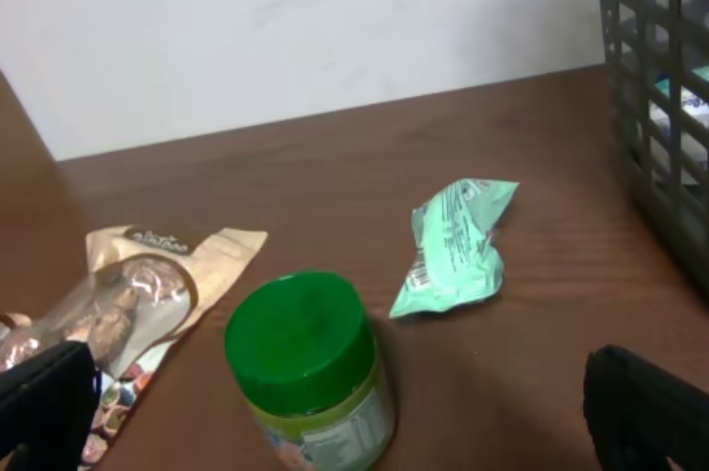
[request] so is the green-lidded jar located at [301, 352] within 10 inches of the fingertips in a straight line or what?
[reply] yes
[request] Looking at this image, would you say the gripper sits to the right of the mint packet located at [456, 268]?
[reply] no
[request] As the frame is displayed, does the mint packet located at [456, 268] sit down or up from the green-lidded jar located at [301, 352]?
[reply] up
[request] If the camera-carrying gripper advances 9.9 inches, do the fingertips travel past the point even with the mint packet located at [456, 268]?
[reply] yes
